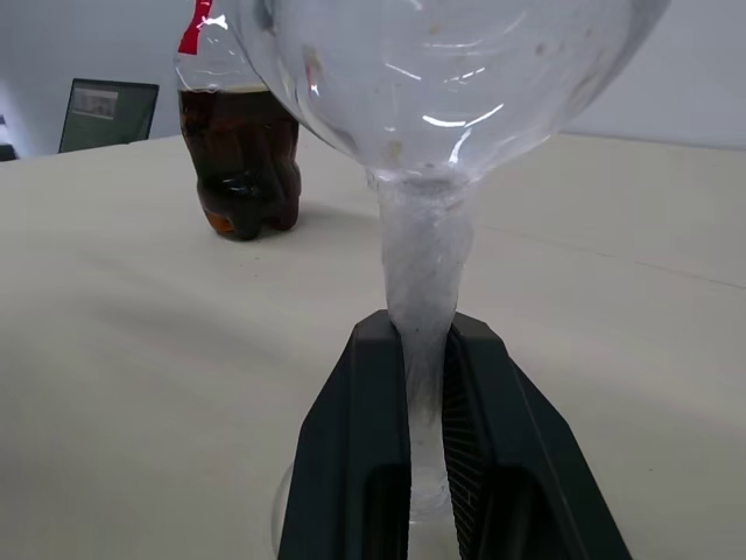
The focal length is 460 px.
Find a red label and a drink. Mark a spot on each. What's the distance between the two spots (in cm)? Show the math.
Red label: pixel (188, 47), depth ~ 22.9 cm
Drink: pixel (239, 133), depth ~ 25.4 cm
Offset in the image plane ~ 4.1 cm
Depth offset = 25.4 - 22.9 = 2.5 cm
Distance = sqrt(offset in the image plane**2 + depth offset**2) = sqrt(4.1**2 + 2.5**2) = 4.8 cm
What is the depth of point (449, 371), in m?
0.080
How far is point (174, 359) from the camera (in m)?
0.186
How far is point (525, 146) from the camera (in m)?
0.084
